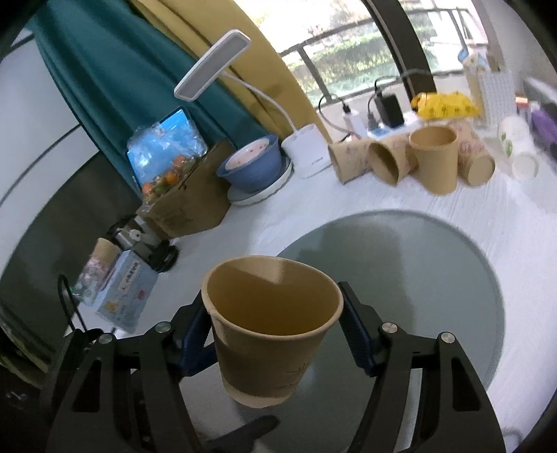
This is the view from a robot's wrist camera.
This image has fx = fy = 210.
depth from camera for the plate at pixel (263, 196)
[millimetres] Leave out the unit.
462
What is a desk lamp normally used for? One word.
Lighting
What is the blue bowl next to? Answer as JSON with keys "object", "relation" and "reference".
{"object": "blue bowl", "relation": "next to", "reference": "white lamp"}
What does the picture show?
A black gripper holds an orange-brown cup over a white table with a round grey mat, more cups, a lamp and other household items near a window.
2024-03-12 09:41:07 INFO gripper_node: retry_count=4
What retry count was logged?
The logged retry count was 4.
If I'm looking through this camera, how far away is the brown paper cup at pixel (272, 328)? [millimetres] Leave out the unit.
136
